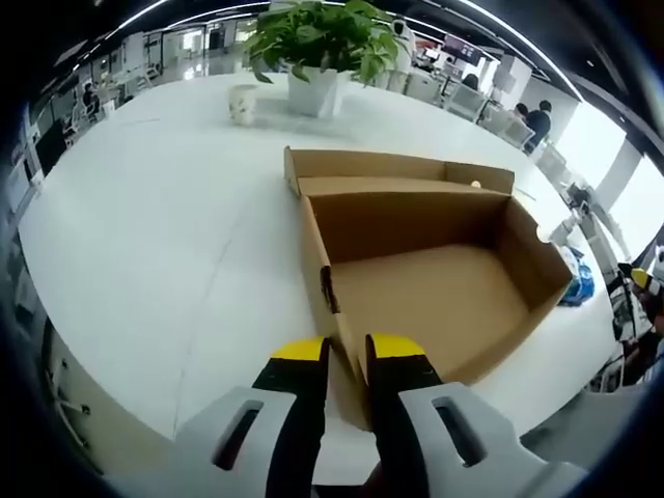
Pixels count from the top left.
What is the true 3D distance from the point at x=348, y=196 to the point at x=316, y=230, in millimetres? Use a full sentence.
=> Between the point at x=348, y=196 and the point at x=316, y=230, the distance is 49 millimetres.
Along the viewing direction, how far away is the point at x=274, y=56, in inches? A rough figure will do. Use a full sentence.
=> The point at x=274, y=56 appears at a camera distance of 14 inches.
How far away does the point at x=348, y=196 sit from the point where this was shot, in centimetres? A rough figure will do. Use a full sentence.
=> The distance between the lens and the point at x=348, y=196 is 17 centimetres.
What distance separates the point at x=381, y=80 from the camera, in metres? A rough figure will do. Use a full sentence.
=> Looking through the camera, the point at x=381, y=80 is about 2.13 metres away.
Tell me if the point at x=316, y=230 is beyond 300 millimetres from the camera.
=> no
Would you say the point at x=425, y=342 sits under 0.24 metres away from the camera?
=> yes
